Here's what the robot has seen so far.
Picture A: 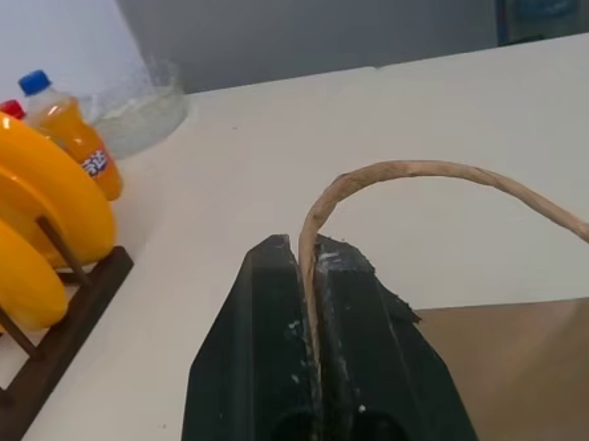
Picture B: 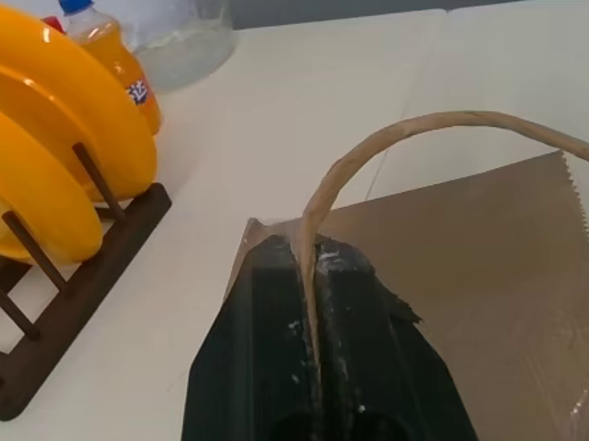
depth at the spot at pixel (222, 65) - 64.3 centimetres
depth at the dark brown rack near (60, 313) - 34.2 centimetres
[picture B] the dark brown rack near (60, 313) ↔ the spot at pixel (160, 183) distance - 13.5 centimetres
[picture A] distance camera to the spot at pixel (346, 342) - 6.7 centimetres
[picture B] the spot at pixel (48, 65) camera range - 30.7 centimetres
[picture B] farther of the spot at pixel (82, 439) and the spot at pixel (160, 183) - the spot at pixel (160, 183)
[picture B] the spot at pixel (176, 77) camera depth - 61.4 centimetres
